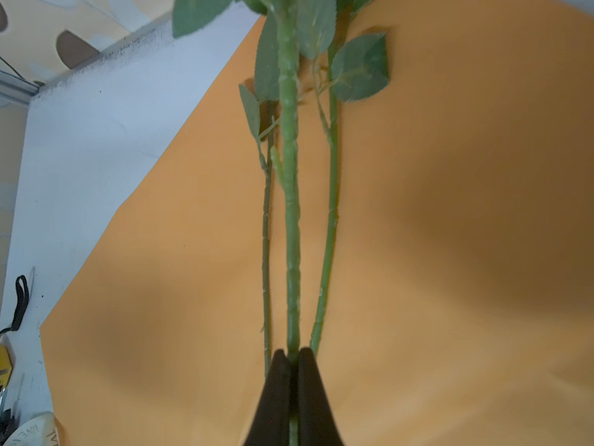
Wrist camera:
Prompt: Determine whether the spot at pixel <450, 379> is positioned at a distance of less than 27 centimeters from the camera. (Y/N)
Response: Y.

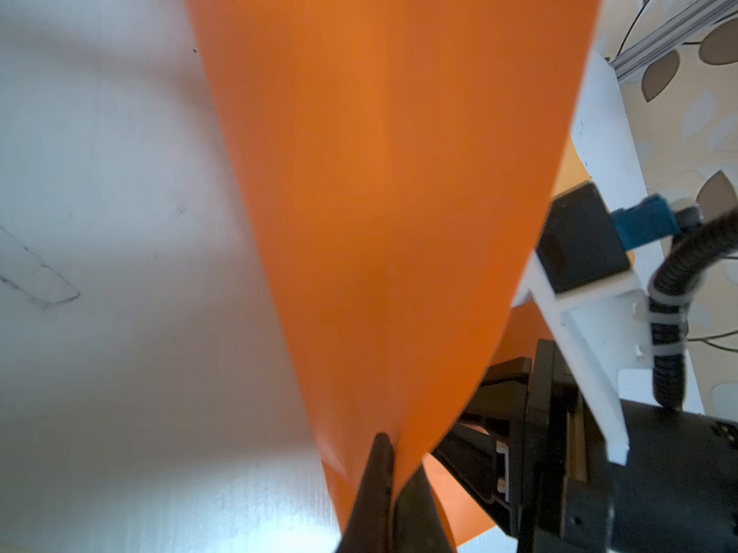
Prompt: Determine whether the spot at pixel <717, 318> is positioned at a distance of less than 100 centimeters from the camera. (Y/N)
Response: Y.

